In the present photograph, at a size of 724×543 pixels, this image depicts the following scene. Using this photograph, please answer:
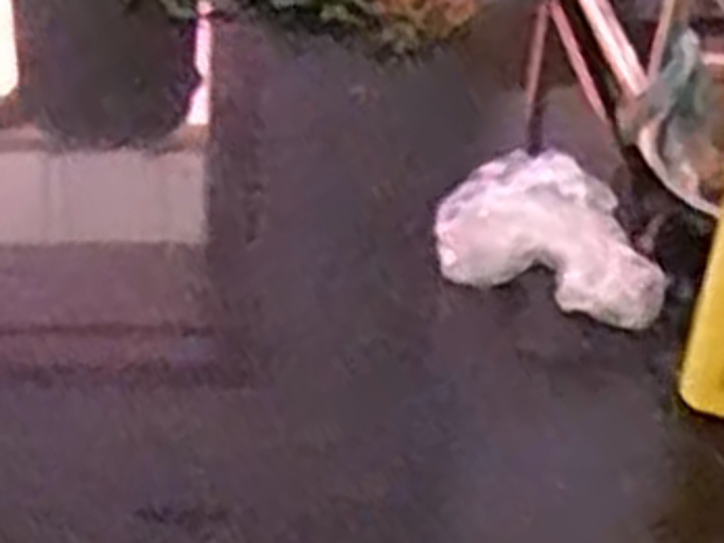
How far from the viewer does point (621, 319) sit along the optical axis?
29.36 inches

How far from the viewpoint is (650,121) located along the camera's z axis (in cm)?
81.0

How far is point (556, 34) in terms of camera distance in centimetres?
112.2

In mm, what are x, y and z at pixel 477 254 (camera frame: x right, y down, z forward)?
(53, -8, 767)

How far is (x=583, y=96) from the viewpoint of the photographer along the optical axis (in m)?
1.158

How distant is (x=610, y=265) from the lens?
0.750 metres

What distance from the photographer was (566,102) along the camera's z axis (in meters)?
1.162

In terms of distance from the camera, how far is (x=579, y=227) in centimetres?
75.4

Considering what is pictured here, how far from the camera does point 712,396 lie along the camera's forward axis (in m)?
0.704

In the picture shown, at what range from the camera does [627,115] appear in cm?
80.4
